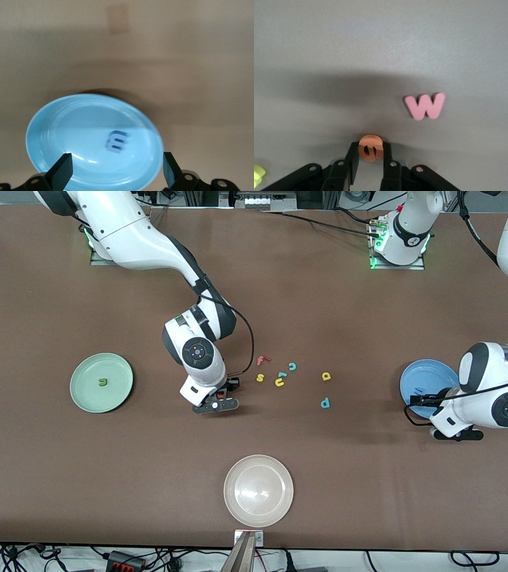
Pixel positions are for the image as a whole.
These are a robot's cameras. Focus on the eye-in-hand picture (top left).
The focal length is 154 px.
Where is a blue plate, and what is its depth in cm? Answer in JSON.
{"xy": [72, 127], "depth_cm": 22.8}
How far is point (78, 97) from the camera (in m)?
0.19
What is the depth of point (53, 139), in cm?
23.4
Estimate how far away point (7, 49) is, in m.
0.19
